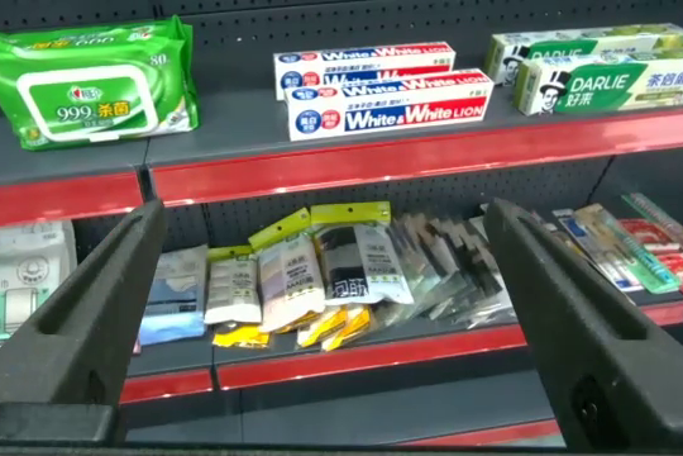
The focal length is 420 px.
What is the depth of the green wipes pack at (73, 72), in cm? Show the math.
Physical size ≈ 11.1 cm
Edges: (70, 29), (79, 144)
Apparent size = √((79 - 70)² + (144 - 29)²) = 115 px
Depth = focal length · physical size / apparent size = 420 · 11.1 / 115 = 40.5 cm
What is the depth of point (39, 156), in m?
0.44
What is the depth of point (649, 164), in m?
0.89
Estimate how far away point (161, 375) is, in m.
0.71
